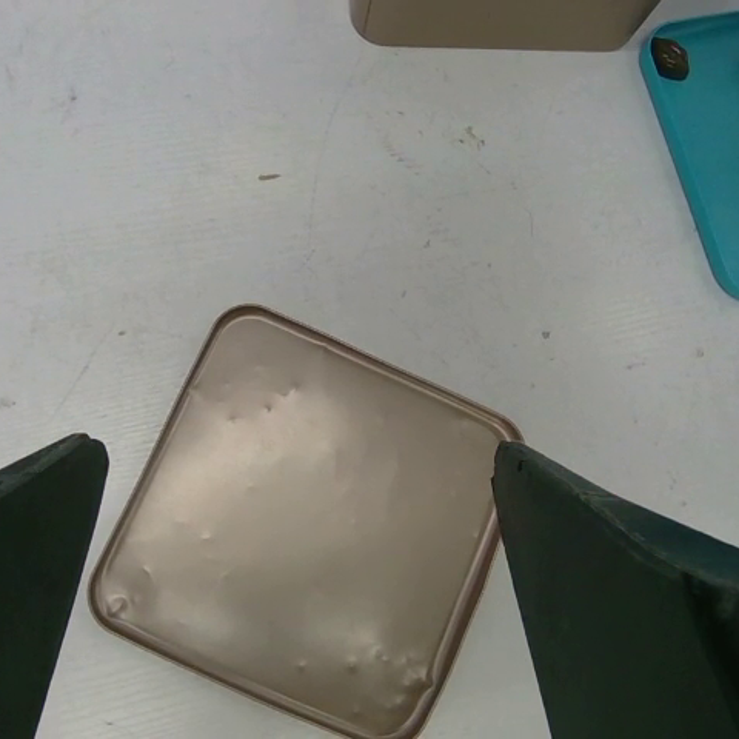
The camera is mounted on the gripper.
Q: Fingertips: closer than 20 cm to the blue tray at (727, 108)? (yes/no)
A: No
